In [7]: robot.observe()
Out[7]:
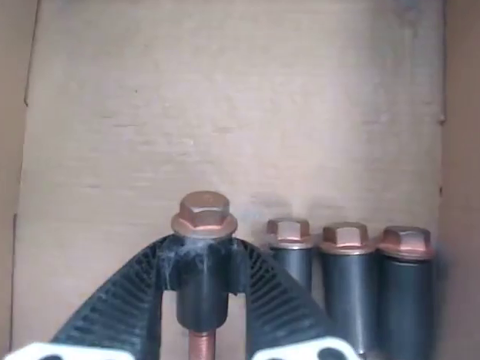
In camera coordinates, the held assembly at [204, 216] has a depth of 4 inches.
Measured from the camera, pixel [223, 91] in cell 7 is 6 inches away.
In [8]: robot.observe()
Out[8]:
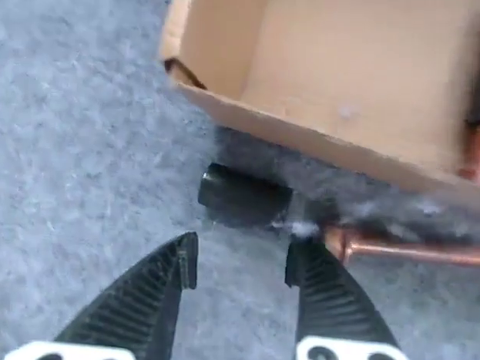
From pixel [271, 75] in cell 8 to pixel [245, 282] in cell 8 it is 3 inches.
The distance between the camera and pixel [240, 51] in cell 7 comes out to 6 inches.
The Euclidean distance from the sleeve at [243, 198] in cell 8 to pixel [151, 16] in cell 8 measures 4 inches.
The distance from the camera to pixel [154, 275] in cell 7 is 4 inches.
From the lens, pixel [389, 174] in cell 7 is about 6 inches away.
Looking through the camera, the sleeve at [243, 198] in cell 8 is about 5 inches away.
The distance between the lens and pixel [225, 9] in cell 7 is 6 inches.
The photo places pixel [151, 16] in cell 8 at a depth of 6 inches.
